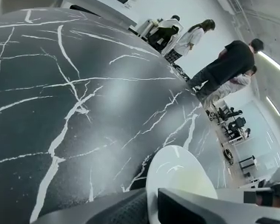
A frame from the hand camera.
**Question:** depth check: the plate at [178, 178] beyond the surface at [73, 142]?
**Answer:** yes

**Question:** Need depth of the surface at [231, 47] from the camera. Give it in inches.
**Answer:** around 48.8 in

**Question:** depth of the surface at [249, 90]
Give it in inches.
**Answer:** around 158.7 in

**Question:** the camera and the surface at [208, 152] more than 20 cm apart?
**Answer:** yes

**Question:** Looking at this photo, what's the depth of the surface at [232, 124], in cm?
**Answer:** around 420.7 cm

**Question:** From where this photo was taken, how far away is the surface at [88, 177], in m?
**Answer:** around 0.087 m

